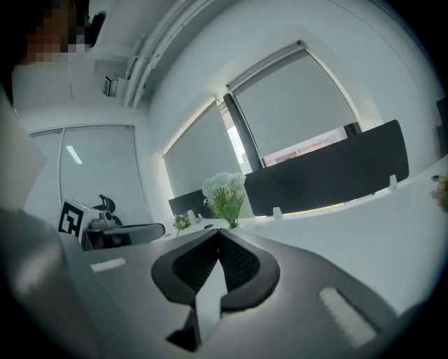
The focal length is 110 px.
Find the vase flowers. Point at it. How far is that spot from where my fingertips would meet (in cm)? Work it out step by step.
Where the fingertips would meet: pixel (215, 227), depth: about 10.7 cm
Vase flowers: pixel (225, 193), depth: about 28.9 cm
Ahead = object depth - fingertip depth = 28.9 - 10.7 = 18.2 cm
Right of the fingertips: about 1.6 cm
Down from the fingertips: about -0.8 cm
Distance = sqrt(ahead^2 + right^2 + down^2) = sqrt(18.2^2 + 1.6^2 + (-0.8)^2) = 18.3 cm
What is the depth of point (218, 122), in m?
0.822
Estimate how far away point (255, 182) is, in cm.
50.7
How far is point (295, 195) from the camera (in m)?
0.397
